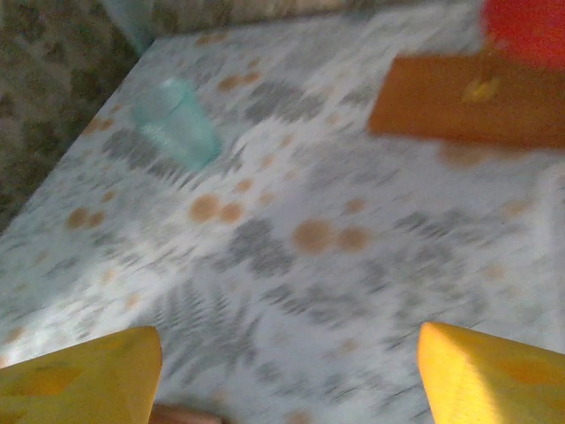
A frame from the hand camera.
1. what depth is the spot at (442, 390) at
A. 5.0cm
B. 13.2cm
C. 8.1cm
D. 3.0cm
C
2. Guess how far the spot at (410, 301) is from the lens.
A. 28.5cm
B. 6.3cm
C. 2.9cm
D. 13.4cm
A
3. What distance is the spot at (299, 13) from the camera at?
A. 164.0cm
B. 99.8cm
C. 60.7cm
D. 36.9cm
C
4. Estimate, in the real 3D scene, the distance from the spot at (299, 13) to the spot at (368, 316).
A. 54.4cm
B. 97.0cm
A
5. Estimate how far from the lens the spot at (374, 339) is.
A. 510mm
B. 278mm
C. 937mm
B
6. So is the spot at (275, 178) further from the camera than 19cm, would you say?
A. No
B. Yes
B
